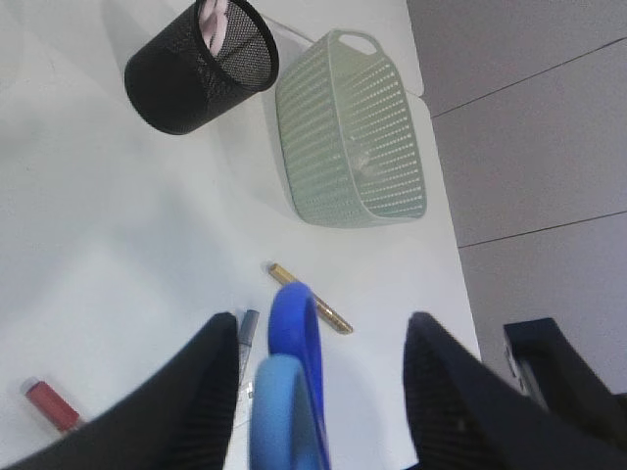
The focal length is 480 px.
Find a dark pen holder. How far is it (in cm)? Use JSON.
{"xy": [181, 87], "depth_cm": 37.2}
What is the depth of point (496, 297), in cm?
131.4
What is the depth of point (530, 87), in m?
1.247
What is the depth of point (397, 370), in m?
0.598
